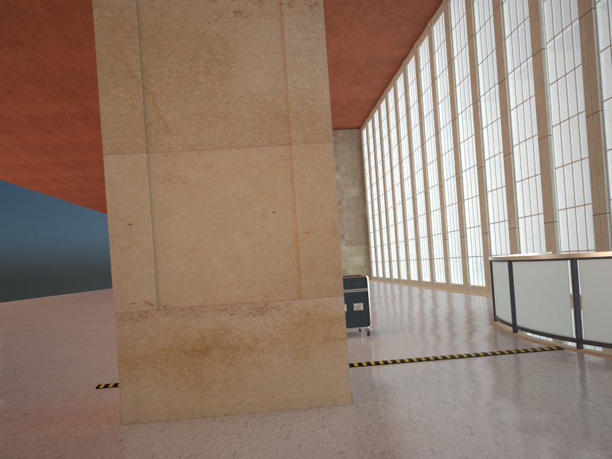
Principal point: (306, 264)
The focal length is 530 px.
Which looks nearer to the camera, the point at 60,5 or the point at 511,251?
the point at 511,251

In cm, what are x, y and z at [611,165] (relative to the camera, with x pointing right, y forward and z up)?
(1031, 1783, 331)

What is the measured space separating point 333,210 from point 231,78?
7.28 ft

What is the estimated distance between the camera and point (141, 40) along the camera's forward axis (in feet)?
22.9

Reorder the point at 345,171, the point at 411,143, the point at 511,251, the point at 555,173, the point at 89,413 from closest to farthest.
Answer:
the point at 89,413, the point at 555,173, the point at 511,251, the point at 411,143, the point at 345,171

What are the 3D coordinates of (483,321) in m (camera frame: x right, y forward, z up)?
(4.92, 14.67, -1.58)

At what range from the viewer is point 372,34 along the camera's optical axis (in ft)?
119

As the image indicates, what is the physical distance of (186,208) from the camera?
6996 mm

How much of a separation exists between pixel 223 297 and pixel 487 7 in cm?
2552

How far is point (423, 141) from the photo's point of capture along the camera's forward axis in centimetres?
3790

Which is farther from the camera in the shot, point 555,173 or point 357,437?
point 555,173

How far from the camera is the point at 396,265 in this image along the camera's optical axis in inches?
1940

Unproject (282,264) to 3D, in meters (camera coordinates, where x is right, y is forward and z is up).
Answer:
(-0.31, 7.08, 0.00)

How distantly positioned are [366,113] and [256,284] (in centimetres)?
5147

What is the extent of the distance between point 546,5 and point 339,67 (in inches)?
887

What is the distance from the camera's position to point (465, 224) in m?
31.2

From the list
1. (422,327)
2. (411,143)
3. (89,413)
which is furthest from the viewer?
(411,143)

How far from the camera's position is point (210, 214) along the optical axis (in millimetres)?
7016

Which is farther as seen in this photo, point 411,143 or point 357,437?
point 411,143

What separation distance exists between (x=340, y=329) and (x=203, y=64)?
397 cm

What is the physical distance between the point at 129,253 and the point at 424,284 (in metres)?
35.5

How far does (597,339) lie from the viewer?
922cm

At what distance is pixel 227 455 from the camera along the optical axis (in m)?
5.45
